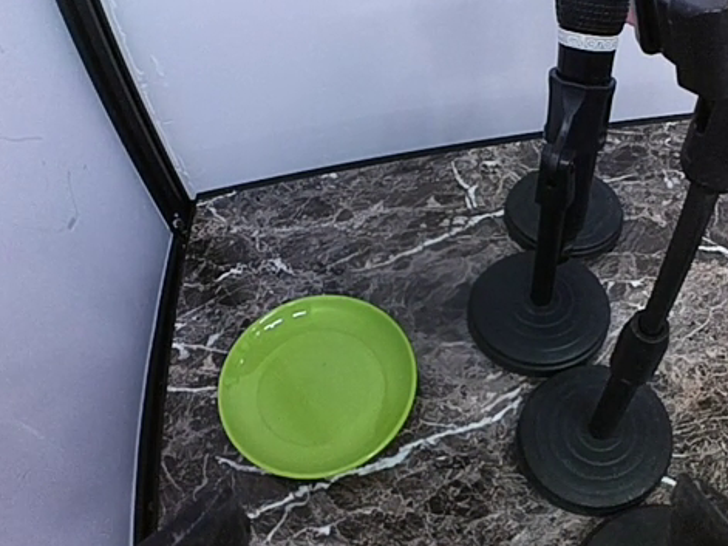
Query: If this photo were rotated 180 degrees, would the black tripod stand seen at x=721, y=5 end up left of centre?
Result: yes
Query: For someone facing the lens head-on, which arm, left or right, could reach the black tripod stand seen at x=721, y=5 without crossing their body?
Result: left
